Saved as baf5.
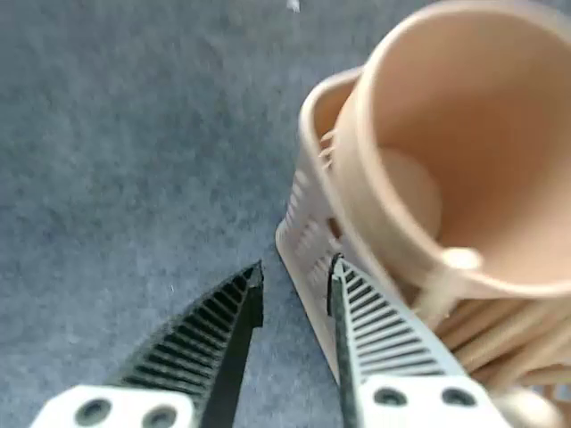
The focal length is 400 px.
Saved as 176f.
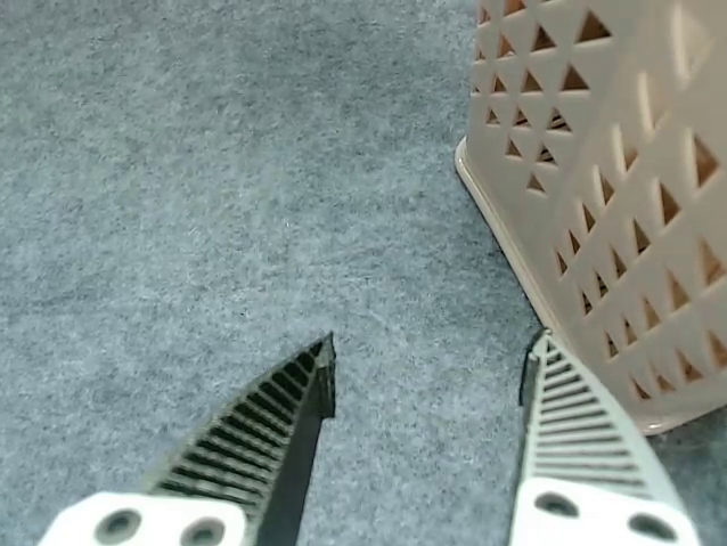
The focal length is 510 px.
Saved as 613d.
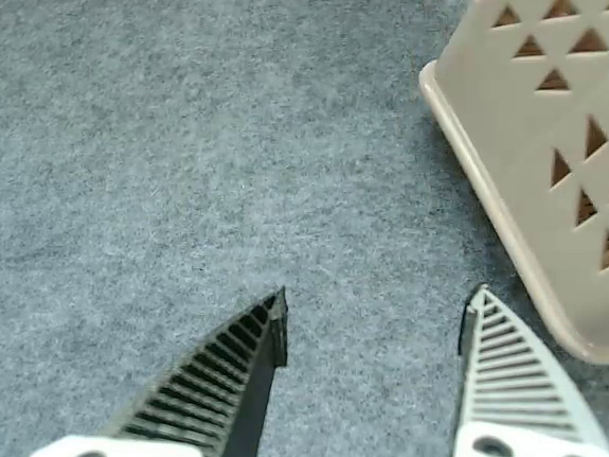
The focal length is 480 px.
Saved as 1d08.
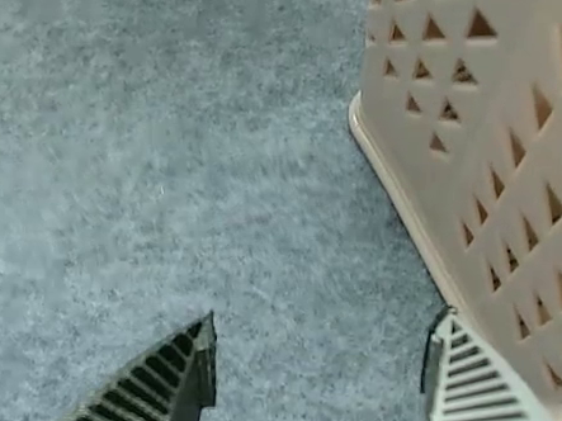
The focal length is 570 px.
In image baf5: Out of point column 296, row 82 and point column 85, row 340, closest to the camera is point column 85, row 340.
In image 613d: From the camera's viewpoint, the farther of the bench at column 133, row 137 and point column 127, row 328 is the bench at column 133, row 137.
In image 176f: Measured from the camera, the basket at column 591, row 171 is 133 mm away.
